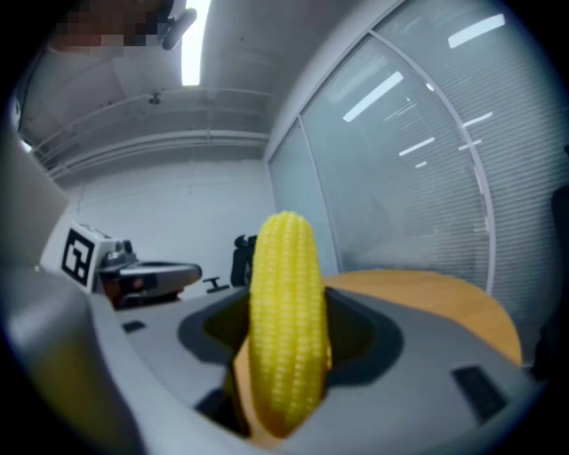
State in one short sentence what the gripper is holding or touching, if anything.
The gripper is holding a yellow corn cob between its jaws.

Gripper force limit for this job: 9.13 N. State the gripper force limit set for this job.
9.13 N

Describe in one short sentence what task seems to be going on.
A gripper seems to be picking up or moving an item above a round table.

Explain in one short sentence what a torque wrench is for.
A torque wrench tightens bolts or nuts to a chosen torque.

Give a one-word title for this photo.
Grasp

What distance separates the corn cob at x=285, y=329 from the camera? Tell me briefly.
I'd say 0.3 ft.

